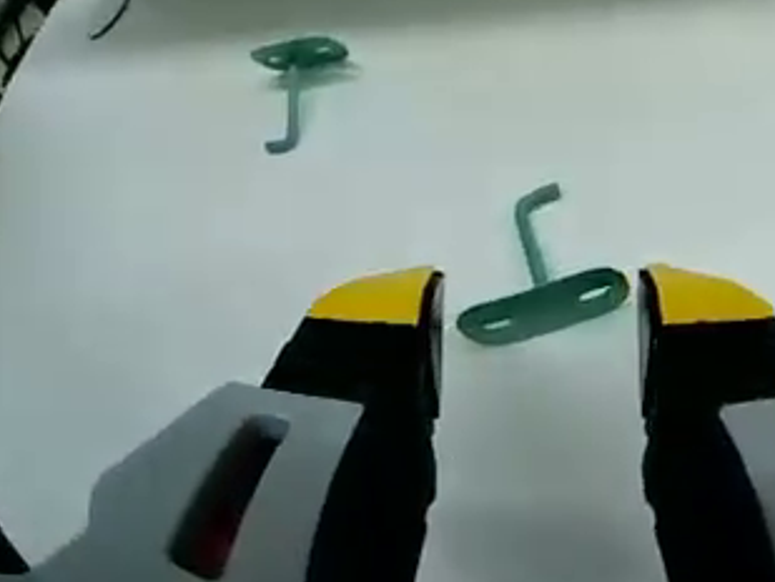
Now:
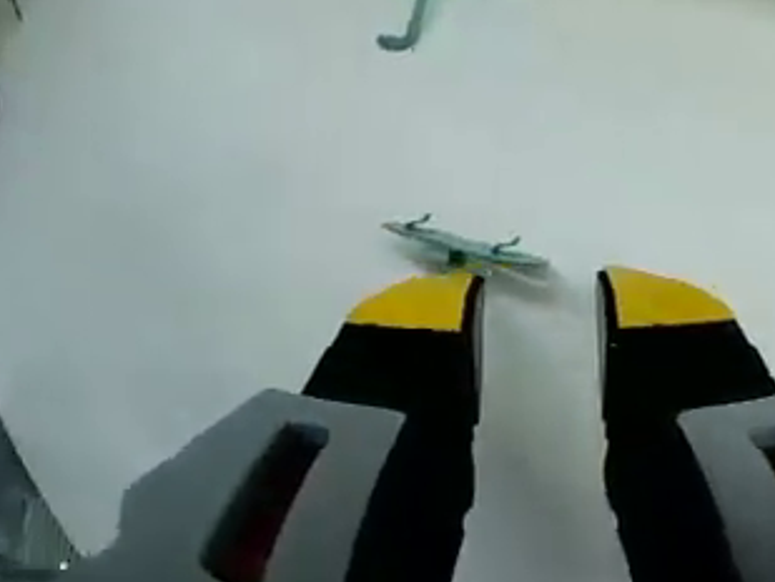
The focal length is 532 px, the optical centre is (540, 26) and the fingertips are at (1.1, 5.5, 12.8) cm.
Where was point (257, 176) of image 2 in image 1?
[193, 294]
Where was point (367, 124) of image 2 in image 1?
[273, 223]
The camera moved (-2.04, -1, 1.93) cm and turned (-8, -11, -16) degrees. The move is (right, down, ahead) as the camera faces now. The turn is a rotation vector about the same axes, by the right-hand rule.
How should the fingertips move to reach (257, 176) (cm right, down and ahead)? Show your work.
In image 1: (193, 294)
Lens distortion: too large to triangulate
Estimated depth: about 16.8 cm
Right of the camera: about -10.3 cm
Down from the camera: about 5.5 cm
From the fingertips = (right, down, depth) - fingertips = (-10.3, 5.5, 16.8) - (1.1, 5.5, 12.8) = (-11.4, 0.0, 4.0) cm
If I closed now, would that point be between the fingertips? no
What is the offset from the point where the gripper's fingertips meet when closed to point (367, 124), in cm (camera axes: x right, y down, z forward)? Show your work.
In image 1: (273, 223)
Lens distortion: too large to triangulate
Estimated depth: about 17.3 cm
Right of the camera: about -5.9 cm
Down from the camera: about 3.4 cm
From the fingertips = (right, down, depth) - fingertips = (-5.9, 3.4, 17.3) - (1.1, 5.5, 12.8) = (-7.0, -2.1, 4.5) cm
If I closed now, would that point be between the fingertips? no
